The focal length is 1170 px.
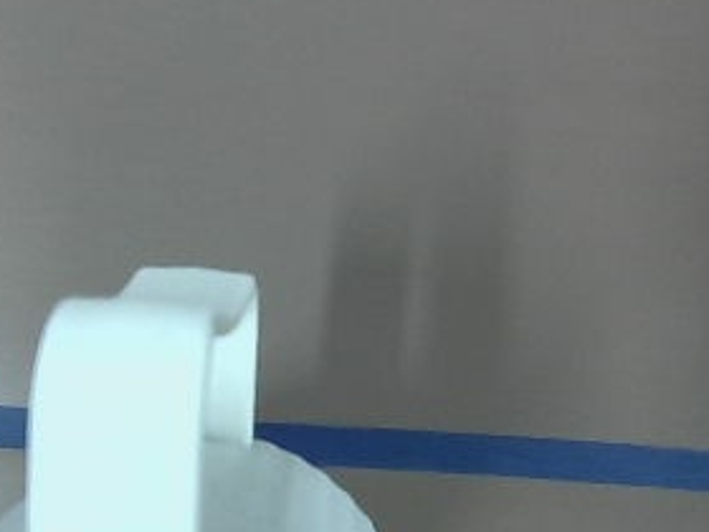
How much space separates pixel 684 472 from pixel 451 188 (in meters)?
0.09

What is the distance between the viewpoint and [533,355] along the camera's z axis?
0.928 ft

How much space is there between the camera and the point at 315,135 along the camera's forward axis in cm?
28.5

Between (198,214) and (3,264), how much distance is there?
48 millimetres

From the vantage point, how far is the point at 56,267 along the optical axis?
11.01 inches

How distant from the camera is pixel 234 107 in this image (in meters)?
0.28

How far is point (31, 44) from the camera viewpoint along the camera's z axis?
28.4cm

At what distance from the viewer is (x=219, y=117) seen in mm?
284

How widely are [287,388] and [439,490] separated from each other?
0.04 meters

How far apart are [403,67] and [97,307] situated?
16.8 cm

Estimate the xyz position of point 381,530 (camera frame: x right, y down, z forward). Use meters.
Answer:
(0.006, 0.064, 0.278)

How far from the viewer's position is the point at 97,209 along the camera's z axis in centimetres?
28.1

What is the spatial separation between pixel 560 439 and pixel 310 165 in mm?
89

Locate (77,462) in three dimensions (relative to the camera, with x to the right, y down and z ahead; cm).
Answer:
(-3.0, 2.2, 12.7)

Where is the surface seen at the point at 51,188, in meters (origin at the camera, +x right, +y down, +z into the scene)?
(-0.072, -0.018, 0.281)

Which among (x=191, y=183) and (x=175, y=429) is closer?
(x=175, y=429)

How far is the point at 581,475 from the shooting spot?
0.28 m

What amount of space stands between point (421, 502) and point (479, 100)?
9.7 centimetres

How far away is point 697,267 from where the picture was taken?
28.6 centimetres

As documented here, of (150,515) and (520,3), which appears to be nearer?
(150,515)

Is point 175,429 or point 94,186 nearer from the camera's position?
point 175,429
